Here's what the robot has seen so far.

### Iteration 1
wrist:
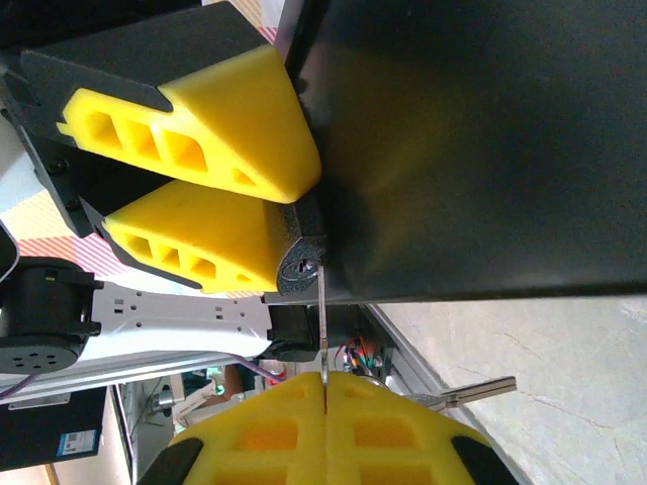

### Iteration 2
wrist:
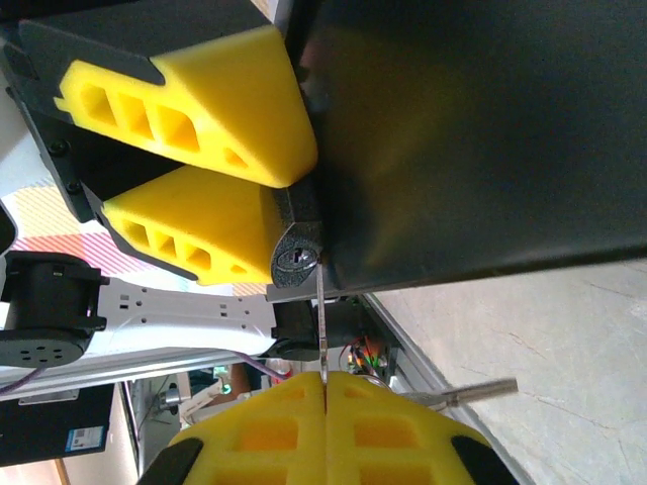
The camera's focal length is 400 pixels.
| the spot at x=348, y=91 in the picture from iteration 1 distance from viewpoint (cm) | 8.6 |
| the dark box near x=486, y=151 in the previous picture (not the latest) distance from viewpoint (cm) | 5.3 |
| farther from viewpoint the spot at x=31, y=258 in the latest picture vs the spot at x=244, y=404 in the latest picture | spot at x=31, y=258 in the latest picture |
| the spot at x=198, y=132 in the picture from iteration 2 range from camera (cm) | 9.1 |
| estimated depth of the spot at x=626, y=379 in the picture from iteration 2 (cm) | 20.7 |
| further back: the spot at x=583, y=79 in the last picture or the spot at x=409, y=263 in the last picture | spot at x=409, y=263 in the last picture |
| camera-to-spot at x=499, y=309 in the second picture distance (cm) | 29.5 |
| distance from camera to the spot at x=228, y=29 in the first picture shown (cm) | 10.6 |
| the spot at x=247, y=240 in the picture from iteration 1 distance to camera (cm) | 12.6 |
